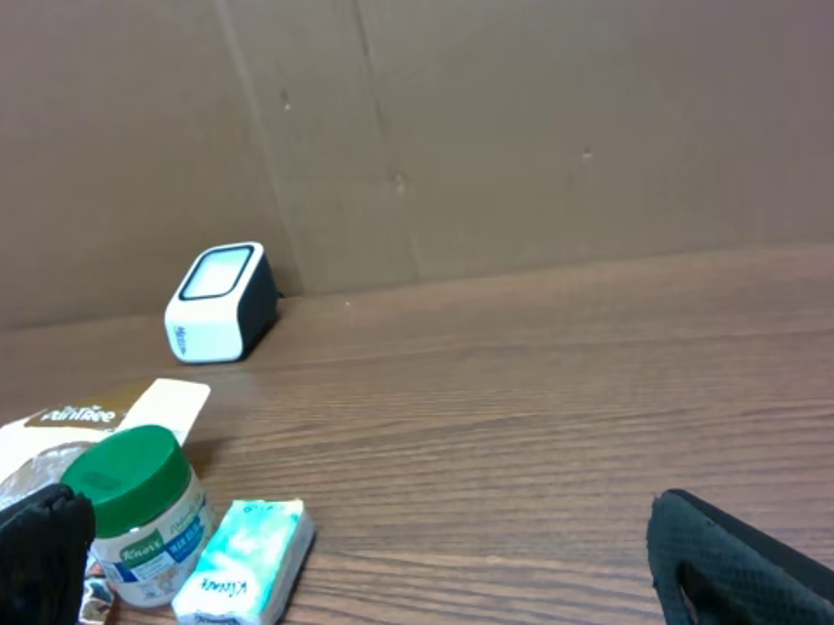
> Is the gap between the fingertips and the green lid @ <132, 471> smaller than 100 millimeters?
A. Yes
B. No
B.
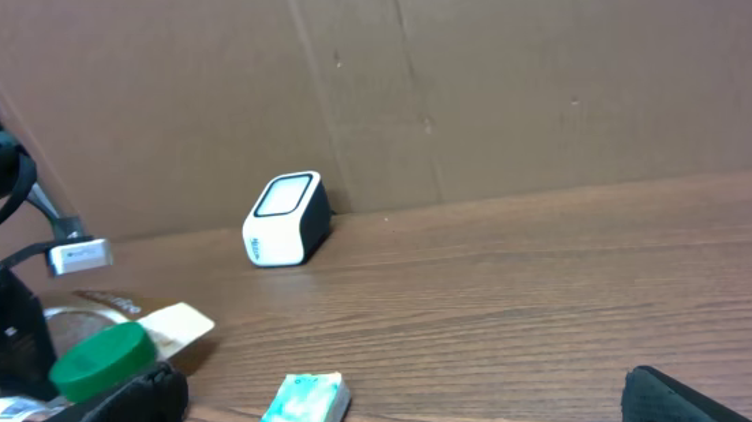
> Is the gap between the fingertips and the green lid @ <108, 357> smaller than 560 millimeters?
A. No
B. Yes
B.
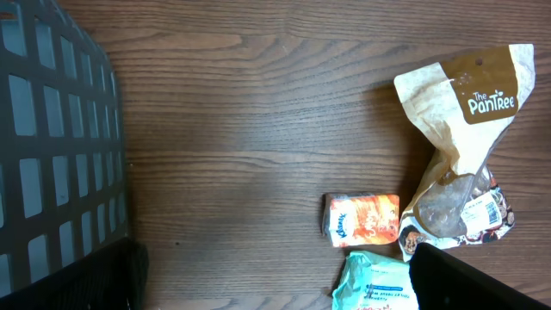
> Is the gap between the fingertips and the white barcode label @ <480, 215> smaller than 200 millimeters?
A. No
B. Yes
A.
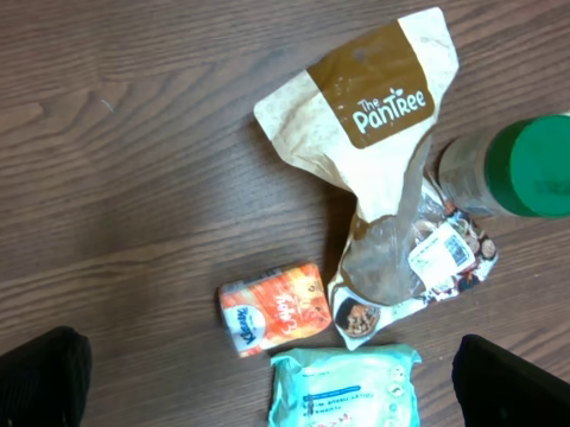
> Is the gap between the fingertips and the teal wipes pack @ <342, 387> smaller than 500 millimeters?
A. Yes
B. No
A.
